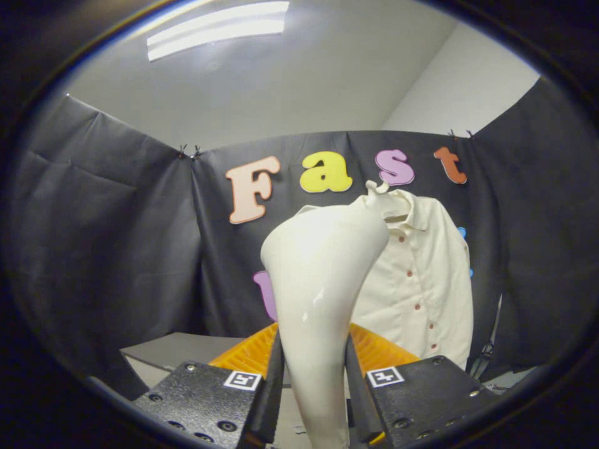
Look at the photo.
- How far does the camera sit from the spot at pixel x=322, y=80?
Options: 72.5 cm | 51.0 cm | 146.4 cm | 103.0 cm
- 146.4 cm
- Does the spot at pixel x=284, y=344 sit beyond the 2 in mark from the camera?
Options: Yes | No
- Yes
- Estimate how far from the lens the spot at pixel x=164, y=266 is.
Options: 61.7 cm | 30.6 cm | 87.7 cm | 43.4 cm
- 61.7 cm
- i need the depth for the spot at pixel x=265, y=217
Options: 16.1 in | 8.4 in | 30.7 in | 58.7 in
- 30.7 in
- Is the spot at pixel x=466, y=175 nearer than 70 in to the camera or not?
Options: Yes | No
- Yes
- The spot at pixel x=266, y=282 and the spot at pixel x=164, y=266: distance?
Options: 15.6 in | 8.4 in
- 15.6 in
